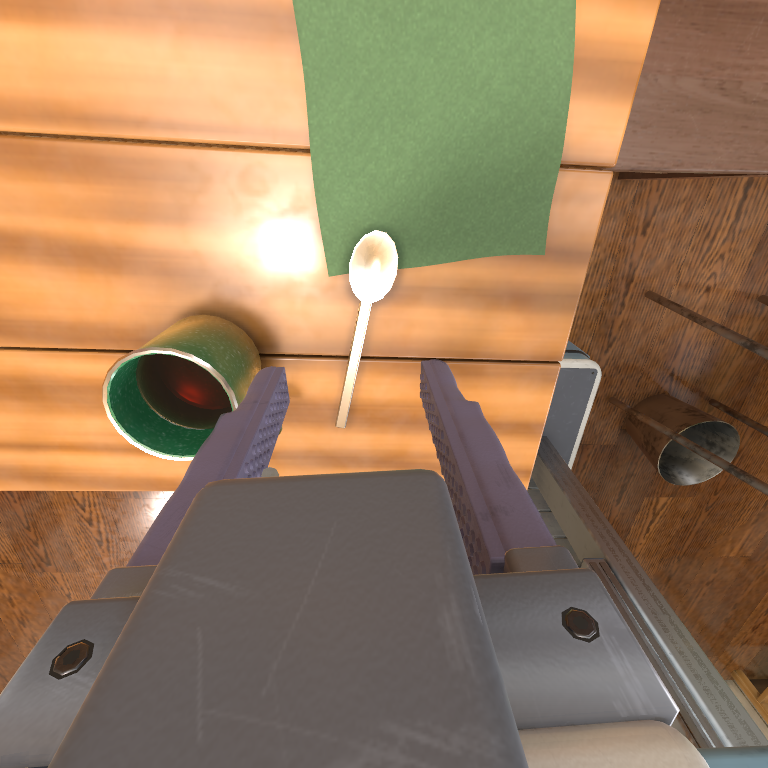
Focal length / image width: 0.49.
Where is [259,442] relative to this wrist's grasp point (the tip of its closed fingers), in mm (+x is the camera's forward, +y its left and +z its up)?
(-46, 26, -19)

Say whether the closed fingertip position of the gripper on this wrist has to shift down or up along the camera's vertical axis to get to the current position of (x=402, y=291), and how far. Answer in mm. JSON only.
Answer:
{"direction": "up", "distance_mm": 72}

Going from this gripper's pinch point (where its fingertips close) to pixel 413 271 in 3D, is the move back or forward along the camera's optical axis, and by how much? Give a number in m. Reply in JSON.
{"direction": "forward", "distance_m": 0.137}

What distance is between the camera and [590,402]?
1.02 metres

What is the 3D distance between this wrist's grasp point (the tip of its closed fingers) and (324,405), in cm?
19.2

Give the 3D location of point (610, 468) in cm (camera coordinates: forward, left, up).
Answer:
(140.5, -80.5, -30.0)

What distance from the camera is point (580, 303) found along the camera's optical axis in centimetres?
112.5

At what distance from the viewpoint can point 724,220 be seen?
104.1 cm

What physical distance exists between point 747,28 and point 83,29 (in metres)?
0.73

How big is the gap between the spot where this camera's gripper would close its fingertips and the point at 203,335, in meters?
0.16

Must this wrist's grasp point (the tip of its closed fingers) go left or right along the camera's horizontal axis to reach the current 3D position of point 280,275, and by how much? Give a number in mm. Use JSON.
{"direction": "left", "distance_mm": 66}

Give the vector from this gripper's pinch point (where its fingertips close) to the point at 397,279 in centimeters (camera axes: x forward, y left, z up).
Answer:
(13.9, -2.3, 8.0)

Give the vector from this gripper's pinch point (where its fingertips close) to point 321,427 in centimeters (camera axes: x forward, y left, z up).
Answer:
(19.7, 4.5, -4.1)

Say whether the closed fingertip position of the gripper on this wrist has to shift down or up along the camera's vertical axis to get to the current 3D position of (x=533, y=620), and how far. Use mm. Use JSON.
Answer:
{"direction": "down", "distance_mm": 34}

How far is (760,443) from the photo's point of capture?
1.39m

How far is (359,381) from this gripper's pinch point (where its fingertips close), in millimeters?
177

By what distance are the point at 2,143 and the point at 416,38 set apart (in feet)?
0.90

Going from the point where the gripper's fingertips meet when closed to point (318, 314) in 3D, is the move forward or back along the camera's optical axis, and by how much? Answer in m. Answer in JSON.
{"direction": "forward", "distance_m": 0.149}

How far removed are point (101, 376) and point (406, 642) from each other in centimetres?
38.5

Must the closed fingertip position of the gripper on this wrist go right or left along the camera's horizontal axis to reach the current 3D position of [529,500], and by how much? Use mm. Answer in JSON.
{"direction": "right", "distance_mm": 45}
